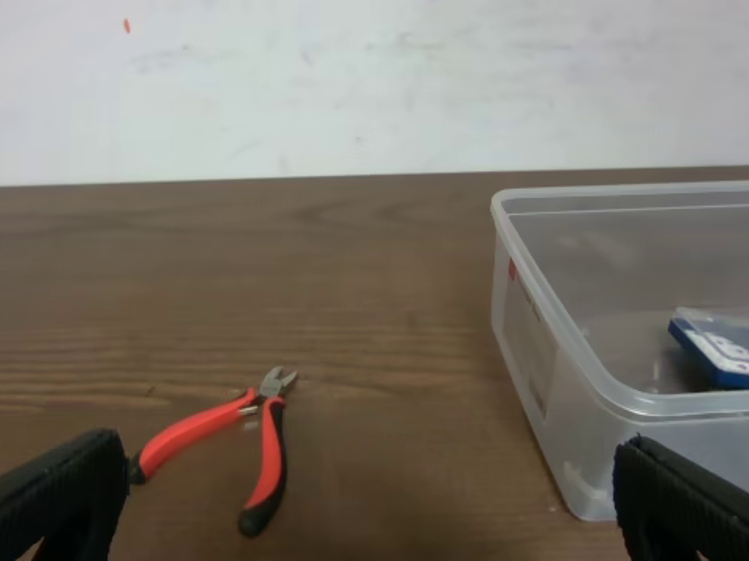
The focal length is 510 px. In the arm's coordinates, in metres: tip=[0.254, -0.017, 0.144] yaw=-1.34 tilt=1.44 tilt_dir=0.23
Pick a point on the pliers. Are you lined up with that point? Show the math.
Pliers: pixel (264, 398)
Going straight down, the gripper lands: below the picture
Error right in the picture ≈ -0.067 m
Error up in the picture ≈ 0.157 m
Picture right, in the arm's axes = (cos(yaw), sin(yaw)) = (cos(-1.34), sin(-1.34)) = (0.229, -0.973)
Picture up, in the arm's axes = (-sin(yaw), cos(yaw)) = (0.973, 0.229)
Move = error right * picture right + error up * picture up = -0.067 * (0.229, -0.973) + 0.157 * (0.973, 0.229) = (0.137, 0.101) m
New position = tip + move = (0.254, -0.017) + (0.137, 0.101) = (0.391, 0.084) m
Distance to move = sqrt(0.137^2 + 0.101^2) = 0.170 m
Lined up (within 0.02 m)? 0.170 >= 0.02, so no
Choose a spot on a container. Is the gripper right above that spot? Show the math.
Container: pixel (617, 251)
Going straight down, the gripper lands: below the picture
Error right in the picture ≈ 0.171 m
Error up in the picture ≈ 0.250 m
Picture right, in the arm's axes = (cos(yaw), sin(yaw)) = (cos(-1.34), sin(-1.34)) = (0.229, -0.973)
Picture up, in the arm's axes = (-sin(yaw), cos(yaw)) = (0.973, 0.229)
Move = error right * picture right + error up * picture up = 0.171 * (0.229, -0.973) + 0.250 * (0.973, 0.229) = (0.282, -0.109) m
New position = tip + move = (0.254, -0.017) + (0.282, -0.109) = (0.536, -0.126) m
Distance to move = sqrt(0.282^2 + (-0.109)^2) = 0.302 m
Lined up (within 0.02 m)? 0.302 >= 0.02, so no
